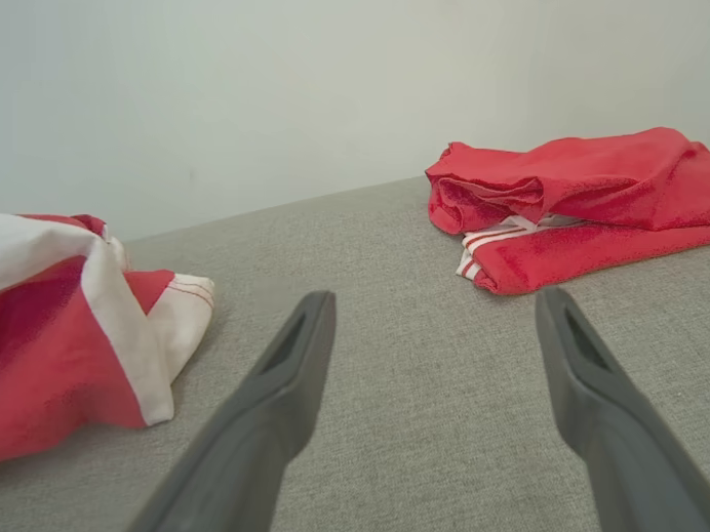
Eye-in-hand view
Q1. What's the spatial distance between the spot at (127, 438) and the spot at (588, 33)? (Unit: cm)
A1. I'd say 59.8 centimetres.

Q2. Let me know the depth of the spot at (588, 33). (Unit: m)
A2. 0.557 metres.

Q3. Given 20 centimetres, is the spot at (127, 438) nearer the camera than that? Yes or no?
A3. No

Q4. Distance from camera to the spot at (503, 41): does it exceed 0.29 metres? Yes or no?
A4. Yes

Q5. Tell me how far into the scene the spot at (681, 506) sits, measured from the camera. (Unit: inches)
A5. Estimated at 2.2 inches.

